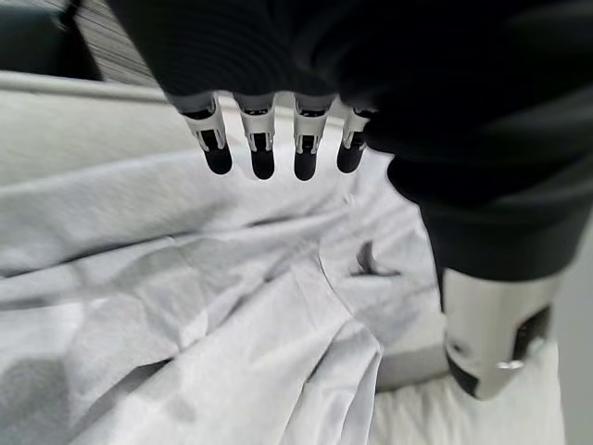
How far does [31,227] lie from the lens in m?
0.208

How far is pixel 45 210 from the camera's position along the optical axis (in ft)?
0.674

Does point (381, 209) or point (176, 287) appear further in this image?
point (381, 209)

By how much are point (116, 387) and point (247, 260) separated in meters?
0.172

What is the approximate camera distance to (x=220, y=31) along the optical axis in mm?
62

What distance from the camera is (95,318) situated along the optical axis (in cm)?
25.5

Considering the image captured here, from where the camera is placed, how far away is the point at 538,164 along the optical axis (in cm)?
5.2

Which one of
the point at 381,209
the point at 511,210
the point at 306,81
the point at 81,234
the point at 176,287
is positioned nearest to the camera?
the point at 511,210

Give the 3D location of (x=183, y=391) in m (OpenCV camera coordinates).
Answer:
(-0.118, 0.156, 0.291)

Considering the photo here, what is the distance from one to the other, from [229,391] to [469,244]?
331 millimetres

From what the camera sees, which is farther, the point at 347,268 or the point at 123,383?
the point at 347,268

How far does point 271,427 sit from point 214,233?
0.786ft

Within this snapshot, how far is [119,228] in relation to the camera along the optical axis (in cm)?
24.0

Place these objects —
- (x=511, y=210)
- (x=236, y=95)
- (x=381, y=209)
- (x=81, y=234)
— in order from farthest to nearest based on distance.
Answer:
(x=381, y=209)
(x=81, y=234)
(x=236, y=95)
(x=511, y=210)

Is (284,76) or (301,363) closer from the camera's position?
(284,76)

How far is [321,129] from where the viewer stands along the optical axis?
0.147 meters

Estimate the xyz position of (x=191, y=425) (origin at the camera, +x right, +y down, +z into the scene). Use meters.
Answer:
(-0.110, 0.188, 0.288)

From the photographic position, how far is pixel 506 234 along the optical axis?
0.205ft

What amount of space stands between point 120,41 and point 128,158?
90.9 cm

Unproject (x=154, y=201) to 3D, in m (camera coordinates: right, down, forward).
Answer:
(-0.121, -0.029, 0.237)

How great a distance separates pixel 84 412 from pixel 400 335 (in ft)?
1.410

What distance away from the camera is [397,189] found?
74mm

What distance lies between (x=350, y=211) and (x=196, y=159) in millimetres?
224
